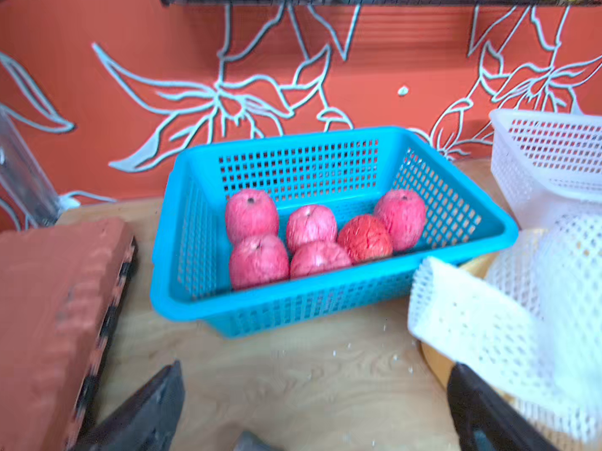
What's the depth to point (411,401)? 26.1 cm
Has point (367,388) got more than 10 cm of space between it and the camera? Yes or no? yes
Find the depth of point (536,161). 50.6 cm
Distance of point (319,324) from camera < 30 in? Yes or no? yes
